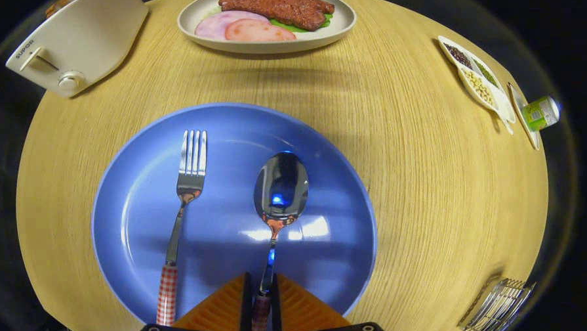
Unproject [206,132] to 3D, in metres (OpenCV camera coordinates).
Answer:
(-0.064, -0.030, 0.151)

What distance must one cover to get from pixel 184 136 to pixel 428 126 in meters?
0.23

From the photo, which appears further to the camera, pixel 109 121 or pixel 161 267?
pixel 109 121

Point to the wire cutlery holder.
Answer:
(496, 309)

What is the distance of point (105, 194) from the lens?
121mm

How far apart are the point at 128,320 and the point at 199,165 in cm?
22.0

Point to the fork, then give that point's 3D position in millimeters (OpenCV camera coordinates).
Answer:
(183,207), at (-81, 35, 140)

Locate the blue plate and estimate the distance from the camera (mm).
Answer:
(230, 142), 154 mm

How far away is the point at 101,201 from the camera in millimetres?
118

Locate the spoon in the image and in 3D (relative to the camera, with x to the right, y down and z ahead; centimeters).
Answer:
(280, 207), at (-0.8, 3.1, 13.7)

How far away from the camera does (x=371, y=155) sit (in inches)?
6.78

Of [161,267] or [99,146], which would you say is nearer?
[161,267]

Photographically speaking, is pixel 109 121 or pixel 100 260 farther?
pixel 109 121

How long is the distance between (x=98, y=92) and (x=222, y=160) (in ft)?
0.71

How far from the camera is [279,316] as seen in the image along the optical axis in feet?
0.26

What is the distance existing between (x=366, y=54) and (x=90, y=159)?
0.33m

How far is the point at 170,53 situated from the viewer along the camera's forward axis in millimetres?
185

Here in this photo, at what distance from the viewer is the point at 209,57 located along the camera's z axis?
0.18 m

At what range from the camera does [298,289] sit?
0.350 ft

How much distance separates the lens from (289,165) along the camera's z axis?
0.473 ft

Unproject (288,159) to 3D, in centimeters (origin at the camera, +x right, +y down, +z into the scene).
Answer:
(-0.3, -0.4, 14.5)
